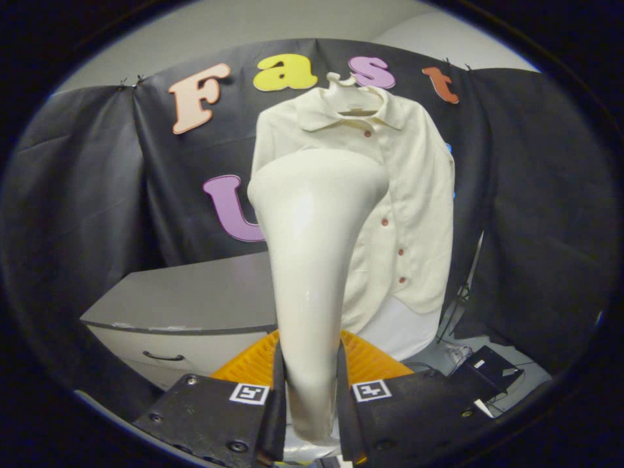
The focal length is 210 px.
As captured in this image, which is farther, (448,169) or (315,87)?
(315,87)

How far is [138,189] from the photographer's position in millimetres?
552

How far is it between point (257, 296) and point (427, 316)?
0.445 metres

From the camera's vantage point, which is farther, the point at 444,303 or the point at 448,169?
the point at 444,303

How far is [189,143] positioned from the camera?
608 millimetres

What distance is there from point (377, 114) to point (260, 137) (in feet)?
0.767

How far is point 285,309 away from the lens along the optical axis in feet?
0.341

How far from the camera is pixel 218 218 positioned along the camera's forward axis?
745 mm

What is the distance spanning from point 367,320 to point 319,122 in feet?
1.614

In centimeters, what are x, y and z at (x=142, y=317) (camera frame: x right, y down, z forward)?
(-34.0, 18.6, 29.0)

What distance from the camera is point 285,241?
0.106m

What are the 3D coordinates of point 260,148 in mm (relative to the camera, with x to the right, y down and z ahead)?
(-95, -184, 362)

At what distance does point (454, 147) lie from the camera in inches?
28.12

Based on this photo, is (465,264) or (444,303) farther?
(444,303)

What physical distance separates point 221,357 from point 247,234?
0.564m

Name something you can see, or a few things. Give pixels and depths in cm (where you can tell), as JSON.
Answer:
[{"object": "hanger", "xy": [347, 88]}, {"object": "upright garment steamer", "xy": [314, 260], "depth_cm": 10.2}, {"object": "shirt", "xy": [412, 195], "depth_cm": 40.1}]

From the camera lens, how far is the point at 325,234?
10.3 cm

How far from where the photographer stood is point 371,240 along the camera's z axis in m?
0.408
